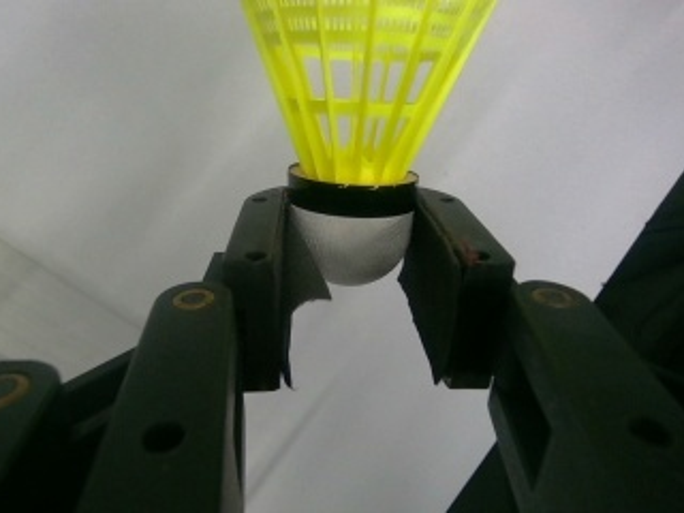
Calculate the distance from the surface at (x=392, y=52) to the surface at (x=263, y=80). [centimetres] 9.5cm.
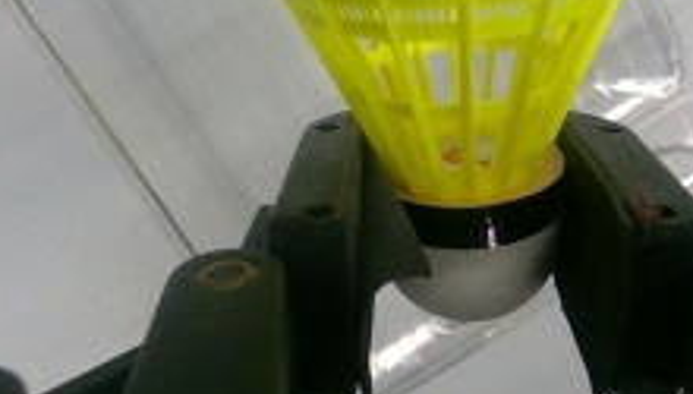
Calculate the distance from the surface at (x=17, y=74) to the surface at (x=58, y=168). [centimetres] 2.9cm.
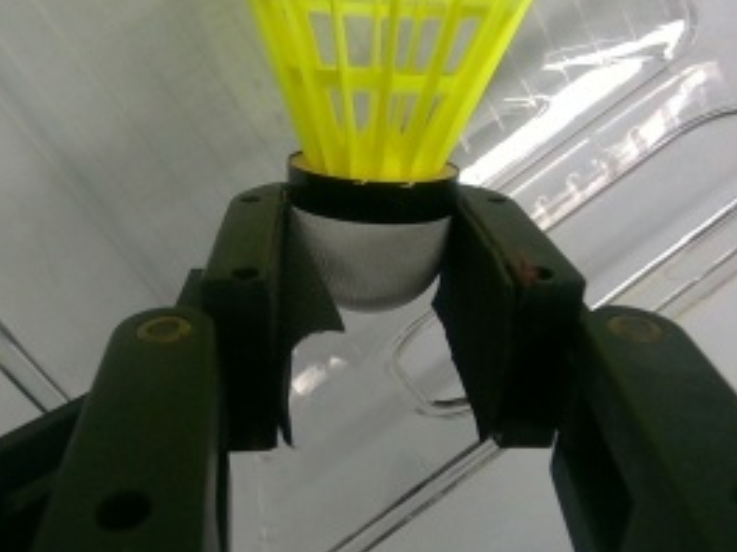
Calculate the distance from the surface at (x=175, y=379) to the surface at (x=231, y=26). [centimetres] 9.5cm.
